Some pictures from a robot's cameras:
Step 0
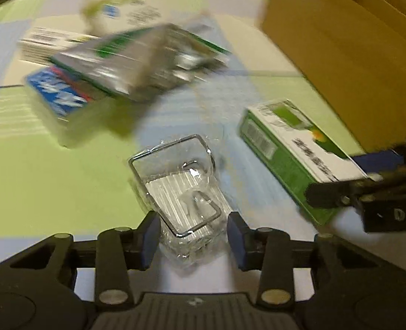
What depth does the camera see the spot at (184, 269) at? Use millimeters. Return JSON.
{"answer_mm": 171}
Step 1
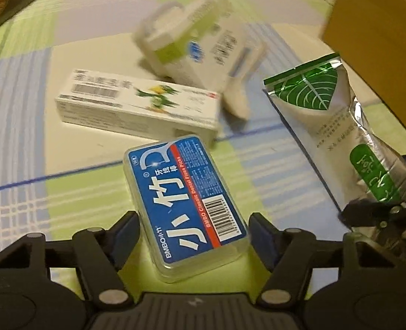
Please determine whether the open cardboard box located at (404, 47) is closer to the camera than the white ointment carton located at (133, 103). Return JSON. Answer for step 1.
{"answer": false}
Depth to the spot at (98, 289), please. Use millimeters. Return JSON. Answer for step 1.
{"answer_mm": 64}
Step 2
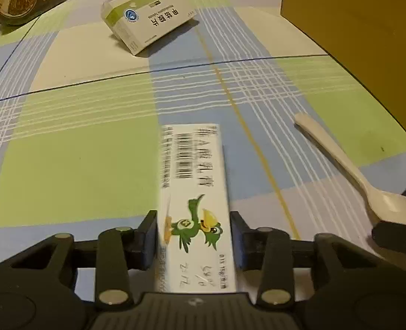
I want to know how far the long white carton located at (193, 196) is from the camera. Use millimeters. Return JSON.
{"answer_mm": 150}
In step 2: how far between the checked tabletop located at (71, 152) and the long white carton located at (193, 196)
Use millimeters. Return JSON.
{"answer_mm": 124}
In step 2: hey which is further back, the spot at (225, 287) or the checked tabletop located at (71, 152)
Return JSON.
{"answer": "checked tabletop located at (71, 152)"}
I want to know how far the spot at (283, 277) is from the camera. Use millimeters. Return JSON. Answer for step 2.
{"answer_mm": 71}
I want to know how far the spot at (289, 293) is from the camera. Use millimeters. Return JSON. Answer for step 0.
{"answer_mm": 64}
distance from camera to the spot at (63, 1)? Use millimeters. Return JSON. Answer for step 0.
{"answer_mm": 369}
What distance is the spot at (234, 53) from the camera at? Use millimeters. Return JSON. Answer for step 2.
{"answer_mm": 310}
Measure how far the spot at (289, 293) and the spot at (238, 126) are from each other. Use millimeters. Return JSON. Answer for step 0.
{"answer_mm": 211}
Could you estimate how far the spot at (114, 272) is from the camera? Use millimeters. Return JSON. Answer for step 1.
{"answer_mm": 73}
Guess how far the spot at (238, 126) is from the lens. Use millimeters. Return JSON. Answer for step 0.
{"answer_mm": 263}
